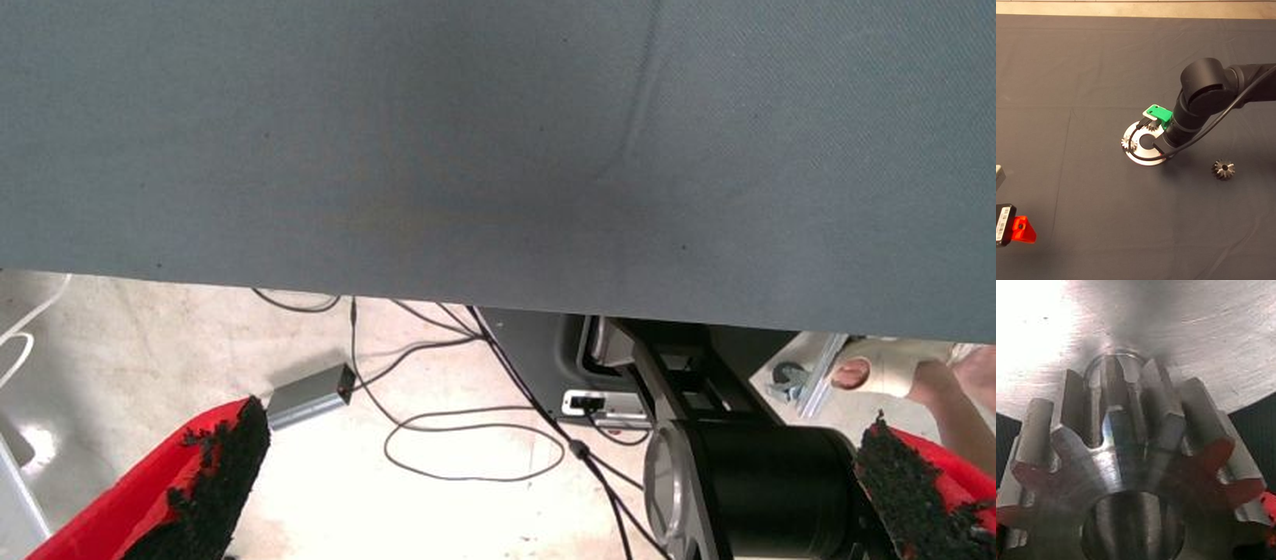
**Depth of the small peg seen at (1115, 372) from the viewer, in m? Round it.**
about 0.10 m

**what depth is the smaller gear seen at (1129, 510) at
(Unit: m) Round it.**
about 0.08 m

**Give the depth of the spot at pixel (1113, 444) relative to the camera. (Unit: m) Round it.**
about 0.08 m

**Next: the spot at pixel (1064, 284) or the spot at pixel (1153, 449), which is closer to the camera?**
the spot at pixel (1153, 449)

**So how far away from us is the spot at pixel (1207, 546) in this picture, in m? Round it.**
about 0.08 m

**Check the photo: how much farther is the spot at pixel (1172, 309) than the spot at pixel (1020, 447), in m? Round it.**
about 0.04 m

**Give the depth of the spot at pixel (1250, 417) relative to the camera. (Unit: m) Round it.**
about 0.14 m

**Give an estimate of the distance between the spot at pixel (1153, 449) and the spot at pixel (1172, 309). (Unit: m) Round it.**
about 0.05 m

